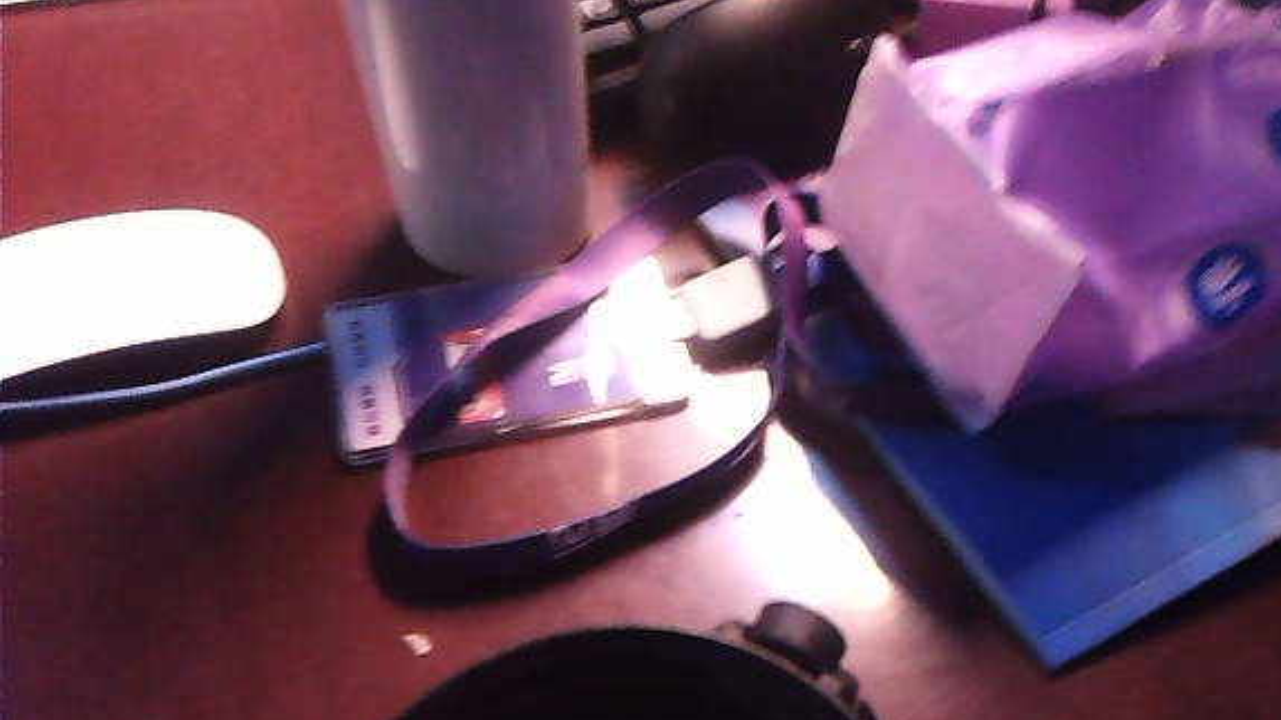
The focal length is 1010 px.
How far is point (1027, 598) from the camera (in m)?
0.277
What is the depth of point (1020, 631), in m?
0.273
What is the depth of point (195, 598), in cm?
27.0
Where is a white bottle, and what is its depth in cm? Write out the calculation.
Pixel: (470, 63)
Edge pixels: (377, 133), (584, 116)
Size in pixels = √((584 − 377)² + (133 − 116)²) = 208 px
Actual size ≈ 6.2 cm
Distance from the camera = focal length × actual size ÷ size in pixels = 1010 × 6.2 ÷ 208 = 30.1 cm
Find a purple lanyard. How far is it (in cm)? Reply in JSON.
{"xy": [524, 555], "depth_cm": 27.6}
